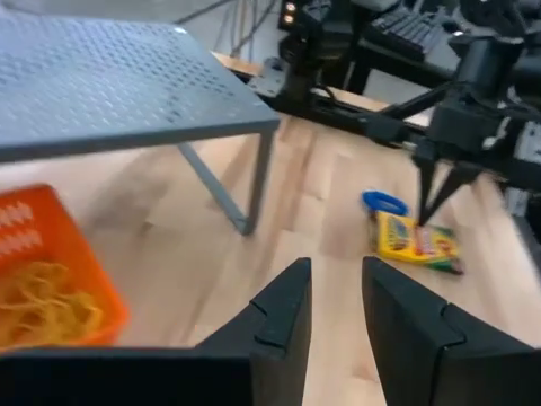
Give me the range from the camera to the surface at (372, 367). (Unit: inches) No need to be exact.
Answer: 11in
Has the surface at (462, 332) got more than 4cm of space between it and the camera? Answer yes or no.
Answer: yes
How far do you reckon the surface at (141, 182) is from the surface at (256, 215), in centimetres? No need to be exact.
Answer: 14cm
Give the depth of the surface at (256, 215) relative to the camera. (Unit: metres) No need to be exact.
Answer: 0.36m
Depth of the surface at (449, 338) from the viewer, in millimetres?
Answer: 58mm
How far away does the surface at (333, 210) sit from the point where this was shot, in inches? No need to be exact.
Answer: 17in
